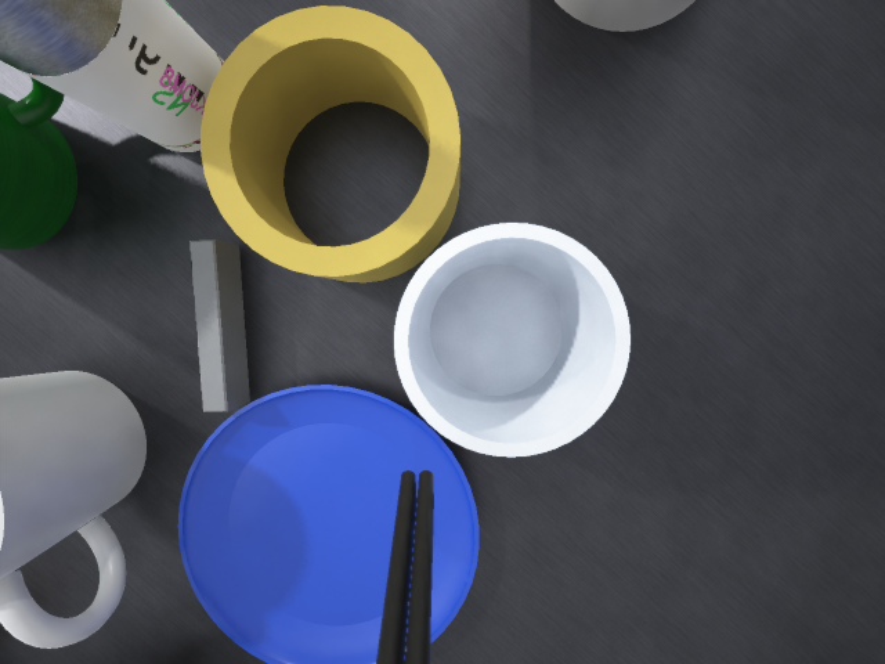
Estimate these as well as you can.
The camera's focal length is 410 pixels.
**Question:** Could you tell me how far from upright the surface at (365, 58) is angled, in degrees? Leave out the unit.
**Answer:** 0

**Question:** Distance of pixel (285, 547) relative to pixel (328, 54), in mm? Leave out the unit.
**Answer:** 230

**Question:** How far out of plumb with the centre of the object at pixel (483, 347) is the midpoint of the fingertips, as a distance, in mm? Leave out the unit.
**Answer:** 51

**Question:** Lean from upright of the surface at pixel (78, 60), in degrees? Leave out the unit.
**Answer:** 0

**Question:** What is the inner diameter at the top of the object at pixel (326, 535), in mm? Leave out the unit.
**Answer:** 147

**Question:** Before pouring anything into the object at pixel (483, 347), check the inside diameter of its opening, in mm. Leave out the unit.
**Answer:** 72

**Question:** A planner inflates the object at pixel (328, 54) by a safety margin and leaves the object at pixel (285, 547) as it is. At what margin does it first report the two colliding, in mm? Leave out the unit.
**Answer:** 50

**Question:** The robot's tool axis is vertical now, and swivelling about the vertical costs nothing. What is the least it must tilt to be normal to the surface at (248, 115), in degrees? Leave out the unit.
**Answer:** 90

